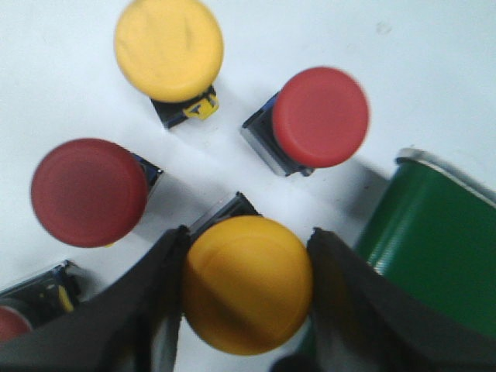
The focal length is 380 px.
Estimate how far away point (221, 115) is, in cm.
21.5
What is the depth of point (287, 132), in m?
0.144
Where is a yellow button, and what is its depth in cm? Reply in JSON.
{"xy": [169, 46], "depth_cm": 13.5}
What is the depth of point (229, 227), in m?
0.109
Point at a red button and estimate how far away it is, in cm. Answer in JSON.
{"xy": [321, 108], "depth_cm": 14.5}
